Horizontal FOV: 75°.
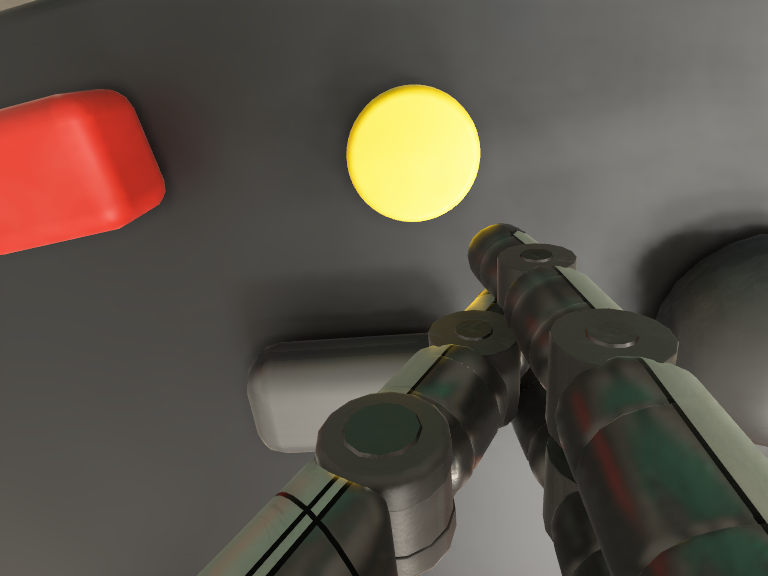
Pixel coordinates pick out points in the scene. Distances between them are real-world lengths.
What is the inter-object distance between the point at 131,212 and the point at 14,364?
0.177m

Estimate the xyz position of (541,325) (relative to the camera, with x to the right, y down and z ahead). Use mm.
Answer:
(27, 6, 85)

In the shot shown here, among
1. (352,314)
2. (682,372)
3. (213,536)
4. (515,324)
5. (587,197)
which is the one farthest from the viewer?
(213,536)

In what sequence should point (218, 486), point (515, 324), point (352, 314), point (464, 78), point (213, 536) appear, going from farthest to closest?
point (213, 536) > point (218, 486) > point (352, 314) > point (464, 78) > point (515, 324)

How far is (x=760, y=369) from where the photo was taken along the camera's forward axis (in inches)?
9.06

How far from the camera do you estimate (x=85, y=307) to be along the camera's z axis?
0.992 feet

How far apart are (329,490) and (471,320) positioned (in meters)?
0.050

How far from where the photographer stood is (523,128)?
0.248 meters

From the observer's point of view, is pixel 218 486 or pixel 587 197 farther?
pixel 218 486

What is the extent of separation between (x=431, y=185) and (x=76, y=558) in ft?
1.366

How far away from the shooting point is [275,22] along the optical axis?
23.2 centimetres

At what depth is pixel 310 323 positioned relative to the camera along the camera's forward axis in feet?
0.986

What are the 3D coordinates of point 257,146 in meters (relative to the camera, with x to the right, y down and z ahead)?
(-0.065, -0.073, 0.257)

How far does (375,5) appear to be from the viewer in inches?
8.96

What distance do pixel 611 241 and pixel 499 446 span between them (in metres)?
0.153

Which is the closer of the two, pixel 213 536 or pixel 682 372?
pixel 682 372

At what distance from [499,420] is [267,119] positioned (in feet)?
0.686

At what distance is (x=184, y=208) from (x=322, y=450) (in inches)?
9.19

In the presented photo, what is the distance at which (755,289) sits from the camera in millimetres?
235

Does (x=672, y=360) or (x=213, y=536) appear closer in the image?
(x=672, y=360)

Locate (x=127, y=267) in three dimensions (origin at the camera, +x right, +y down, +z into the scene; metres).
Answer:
(-0.148, -0.012, 0.290)

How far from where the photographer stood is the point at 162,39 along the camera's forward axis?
237 millimetres

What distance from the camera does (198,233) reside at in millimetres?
279
